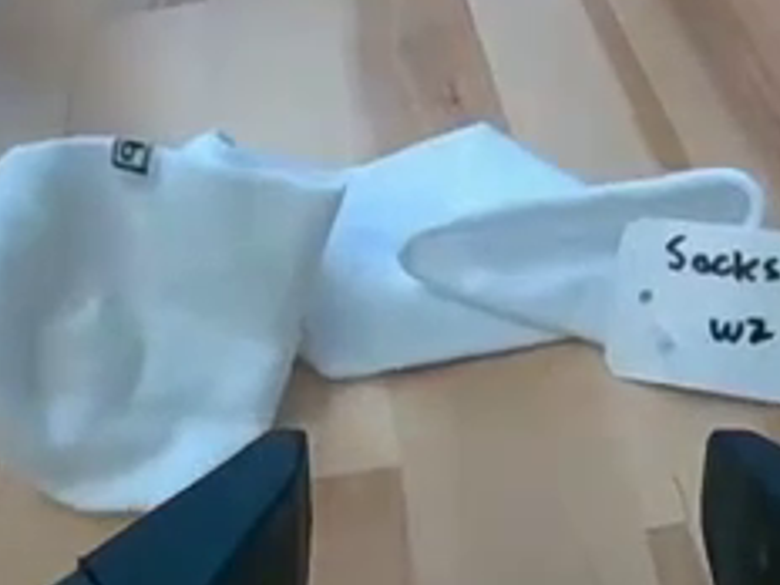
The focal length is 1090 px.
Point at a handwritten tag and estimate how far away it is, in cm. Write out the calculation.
Location: (741, 314)
Edges: (720, 393), (744, 227)
Apparent size = √((744 − 720)² + (393 − 227)²) = 168 px
Actual size ≈ 3.5 cm
Depth = focal length × actual size / apparent size = 1090 × 3.5 / 168 = 22.7 cm
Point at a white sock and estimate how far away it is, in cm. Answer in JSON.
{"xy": [163, 324], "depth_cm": 22.4}
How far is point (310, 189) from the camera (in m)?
0.21
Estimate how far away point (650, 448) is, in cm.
21.8
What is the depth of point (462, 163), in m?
0.28
